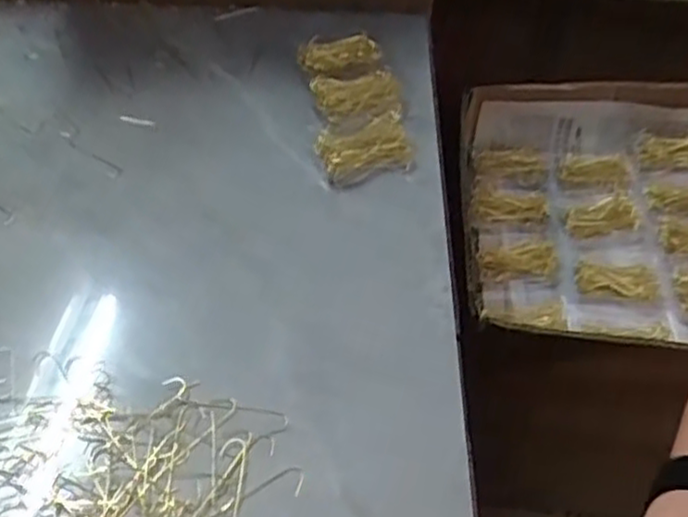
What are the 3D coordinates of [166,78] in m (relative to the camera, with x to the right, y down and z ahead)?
(-0.160, -0.162, 0.651)

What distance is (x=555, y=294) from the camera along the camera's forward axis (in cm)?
64.9

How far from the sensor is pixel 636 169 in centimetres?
76.5

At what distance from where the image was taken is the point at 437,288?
0.460 meters

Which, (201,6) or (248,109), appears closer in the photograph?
(248,109)

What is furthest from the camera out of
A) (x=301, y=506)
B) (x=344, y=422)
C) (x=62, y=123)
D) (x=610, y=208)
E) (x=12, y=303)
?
(x=610, y=208)

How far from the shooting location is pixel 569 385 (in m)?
0.577

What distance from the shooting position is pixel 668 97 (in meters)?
0.745

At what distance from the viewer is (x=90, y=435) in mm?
375

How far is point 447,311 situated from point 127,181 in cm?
25.7

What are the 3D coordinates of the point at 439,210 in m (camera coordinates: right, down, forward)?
(0.066, -0.033, 0.500)

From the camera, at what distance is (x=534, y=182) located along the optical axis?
0.761 m

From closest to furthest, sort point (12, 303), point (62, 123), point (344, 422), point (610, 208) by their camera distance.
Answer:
1. point (344, 422)
2. point (12, 303)
3. point (62, 123)
4. point (610, 208)

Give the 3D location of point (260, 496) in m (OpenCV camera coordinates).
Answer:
(-0.041, 0.116, 0.353)

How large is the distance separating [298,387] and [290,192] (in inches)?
6.76

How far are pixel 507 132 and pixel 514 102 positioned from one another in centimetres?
3.9

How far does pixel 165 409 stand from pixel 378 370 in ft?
0.394

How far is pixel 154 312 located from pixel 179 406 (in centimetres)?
6.6

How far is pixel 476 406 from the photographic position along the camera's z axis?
61.8 centimetres

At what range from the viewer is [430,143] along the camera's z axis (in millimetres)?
567

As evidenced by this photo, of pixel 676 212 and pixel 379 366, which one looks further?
pixel 676 212

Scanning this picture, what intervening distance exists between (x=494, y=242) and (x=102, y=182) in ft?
1.200

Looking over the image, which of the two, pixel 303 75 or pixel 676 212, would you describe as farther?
pixel 676 212
